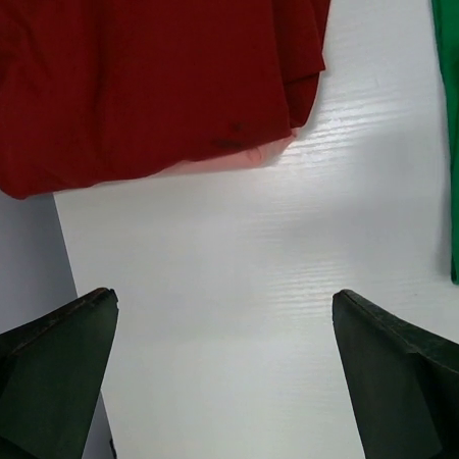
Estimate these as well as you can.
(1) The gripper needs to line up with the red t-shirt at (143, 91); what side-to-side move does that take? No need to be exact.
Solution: left by 0.05 m
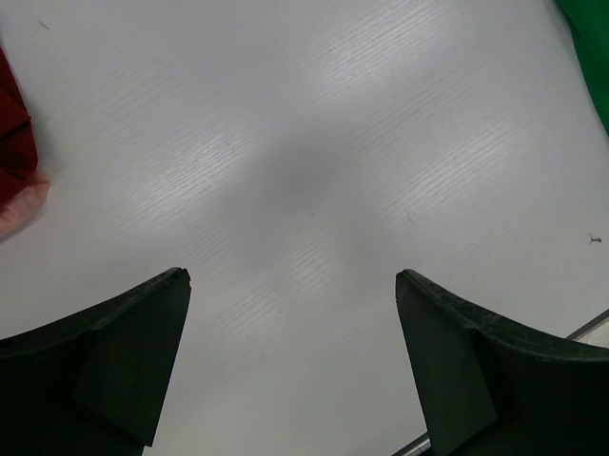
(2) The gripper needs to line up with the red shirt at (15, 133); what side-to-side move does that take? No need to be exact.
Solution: left by 0.19 m
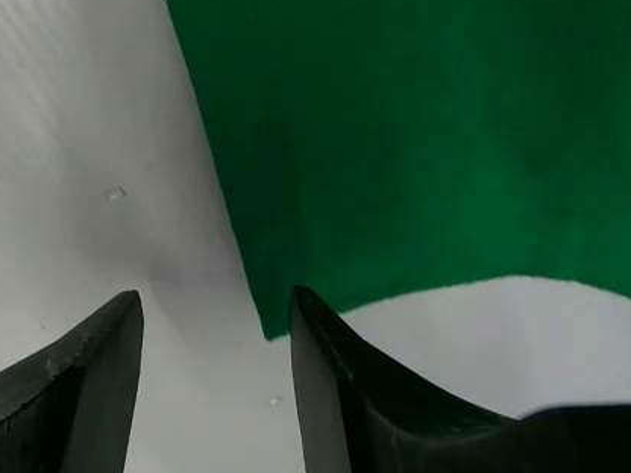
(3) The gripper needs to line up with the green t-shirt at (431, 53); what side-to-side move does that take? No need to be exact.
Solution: right by 0.05 m
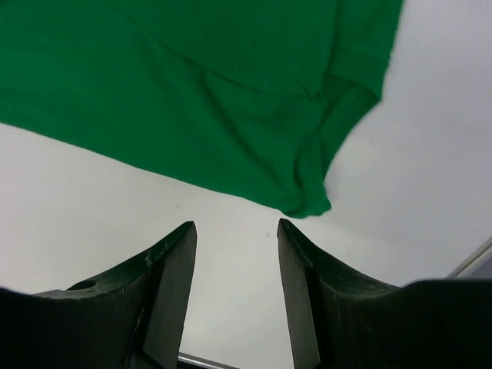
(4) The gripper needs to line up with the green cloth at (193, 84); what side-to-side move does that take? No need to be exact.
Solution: left by 0.03 m
